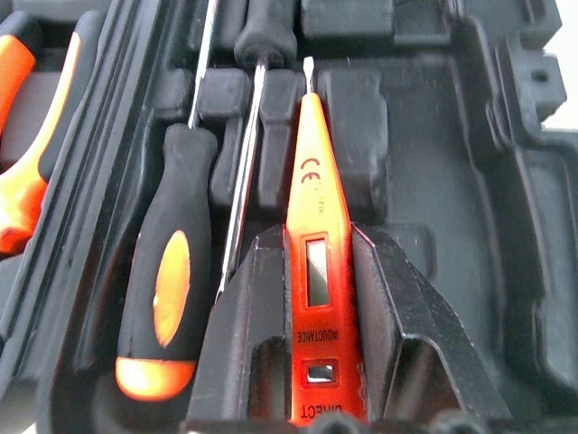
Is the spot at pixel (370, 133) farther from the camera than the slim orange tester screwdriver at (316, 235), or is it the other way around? the spot at pixel (370, 133)
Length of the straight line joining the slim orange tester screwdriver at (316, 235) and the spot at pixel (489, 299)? 2.3 inches
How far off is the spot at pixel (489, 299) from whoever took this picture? 4.2 inches
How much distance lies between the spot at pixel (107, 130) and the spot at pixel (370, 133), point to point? 3.5 inches
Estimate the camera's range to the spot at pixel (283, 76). 5.0 inches
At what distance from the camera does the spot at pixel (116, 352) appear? 4.2 inches
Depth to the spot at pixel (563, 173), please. 3.8 inches
